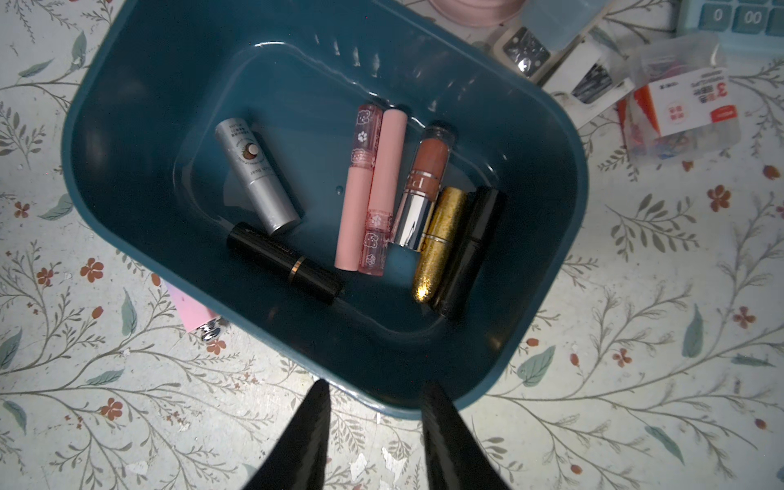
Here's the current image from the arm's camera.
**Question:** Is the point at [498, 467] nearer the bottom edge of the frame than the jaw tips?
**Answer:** Yes.

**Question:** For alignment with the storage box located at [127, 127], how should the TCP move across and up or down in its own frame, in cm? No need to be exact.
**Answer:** Shift 15cm to the left and 7cm up.

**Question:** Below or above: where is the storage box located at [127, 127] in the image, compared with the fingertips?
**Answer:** In the image, the storage box located at [127, 127] is above the fingertips.

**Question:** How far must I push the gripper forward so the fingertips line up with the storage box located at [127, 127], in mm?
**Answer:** The storage box located at [127, 127] is 105mm ahead.

